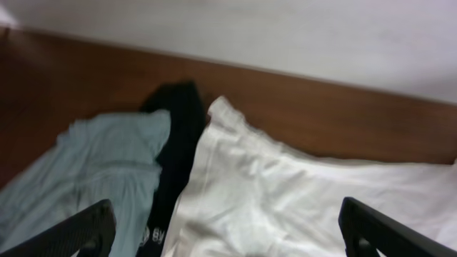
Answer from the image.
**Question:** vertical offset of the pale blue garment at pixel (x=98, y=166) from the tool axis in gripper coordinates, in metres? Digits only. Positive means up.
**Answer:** -0.12

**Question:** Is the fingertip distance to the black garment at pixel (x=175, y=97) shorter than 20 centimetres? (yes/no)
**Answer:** no

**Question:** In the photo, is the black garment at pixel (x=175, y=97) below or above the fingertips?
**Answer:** above

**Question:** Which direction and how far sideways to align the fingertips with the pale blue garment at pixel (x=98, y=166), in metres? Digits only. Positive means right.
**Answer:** -0.18

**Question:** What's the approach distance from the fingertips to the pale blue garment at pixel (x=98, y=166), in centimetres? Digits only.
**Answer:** 19

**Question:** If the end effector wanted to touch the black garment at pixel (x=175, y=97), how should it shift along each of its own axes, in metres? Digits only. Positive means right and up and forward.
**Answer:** [-0.09, -0.05, 0.29]

